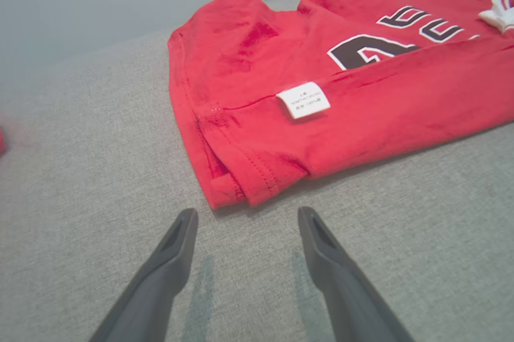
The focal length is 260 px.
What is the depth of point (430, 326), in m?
0.119
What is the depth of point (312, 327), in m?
0.119
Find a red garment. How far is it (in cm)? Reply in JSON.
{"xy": [469, 78], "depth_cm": 18.1}
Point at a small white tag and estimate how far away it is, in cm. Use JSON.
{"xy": [304, 98], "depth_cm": 17.0}
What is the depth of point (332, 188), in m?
0.154
